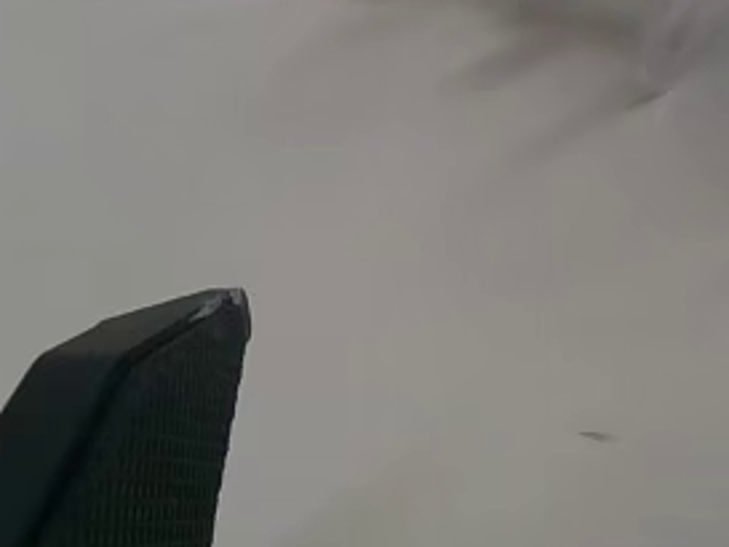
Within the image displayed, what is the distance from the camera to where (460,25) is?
1.114 feet

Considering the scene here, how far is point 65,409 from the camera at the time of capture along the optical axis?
7.6cm

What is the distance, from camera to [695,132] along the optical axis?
296 millimetres

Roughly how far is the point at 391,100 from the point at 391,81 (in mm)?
10

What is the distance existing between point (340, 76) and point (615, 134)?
0.270ft

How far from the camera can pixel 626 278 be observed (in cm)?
24.4

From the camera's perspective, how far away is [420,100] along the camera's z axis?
30.4cm

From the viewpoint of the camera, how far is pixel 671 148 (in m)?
0.289

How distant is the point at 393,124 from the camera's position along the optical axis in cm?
29.5

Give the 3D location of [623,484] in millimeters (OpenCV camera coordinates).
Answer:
(48, 39, 196)

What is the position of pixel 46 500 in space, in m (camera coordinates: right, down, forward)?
(-0.019, 0.014, 0.068)

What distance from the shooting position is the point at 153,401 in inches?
3.23

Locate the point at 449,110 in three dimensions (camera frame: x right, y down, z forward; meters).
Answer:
(0.025, -0.047, 0.301)

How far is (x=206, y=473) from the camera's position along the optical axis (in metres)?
0.094
